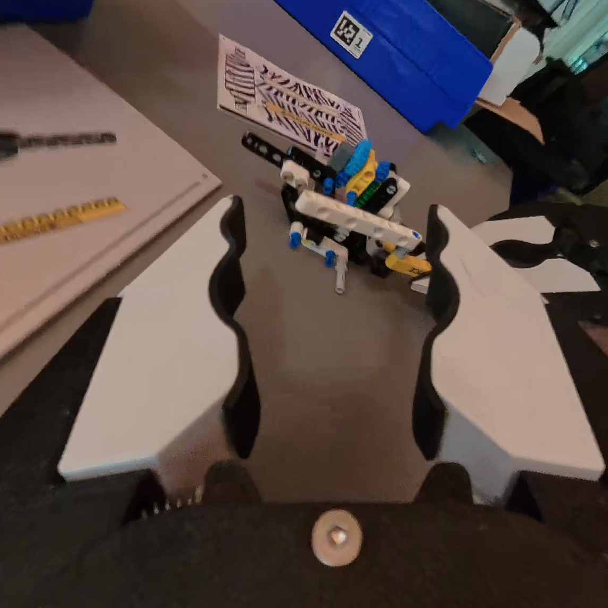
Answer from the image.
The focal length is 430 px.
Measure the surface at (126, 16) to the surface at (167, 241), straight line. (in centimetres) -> approx. 18.7 cm
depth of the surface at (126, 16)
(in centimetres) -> approx. 27.4 cm
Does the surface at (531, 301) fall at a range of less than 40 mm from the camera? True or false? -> false
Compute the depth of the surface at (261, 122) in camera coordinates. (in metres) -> approx. 0.295 m
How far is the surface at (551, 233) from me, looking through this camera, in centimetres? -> approx. 24.6 cm
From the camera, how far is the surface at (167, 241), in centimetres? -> approx. 20.1 cm
